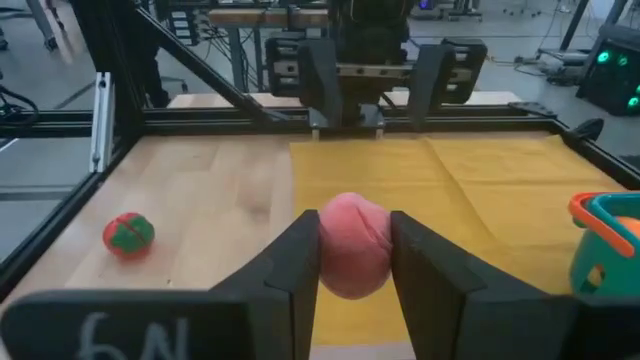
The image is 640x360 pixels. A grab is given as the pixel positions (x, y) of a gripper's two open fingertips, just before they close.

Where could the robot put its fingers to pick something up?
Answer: [[99, 264], [165, 227]]

